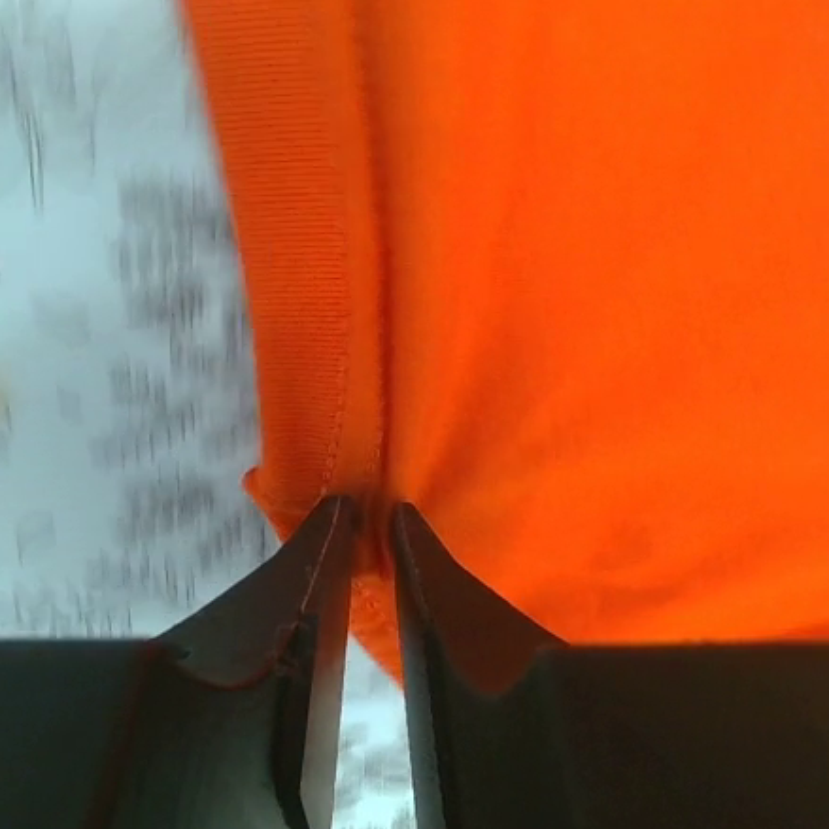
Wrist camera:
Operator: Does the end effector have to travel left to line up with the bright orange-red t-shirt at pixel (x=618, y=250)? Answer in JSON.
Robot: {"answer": false}
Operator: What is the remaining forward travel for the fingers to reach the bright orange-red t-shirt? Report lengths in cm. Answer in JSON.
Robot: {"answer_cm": 2.3}
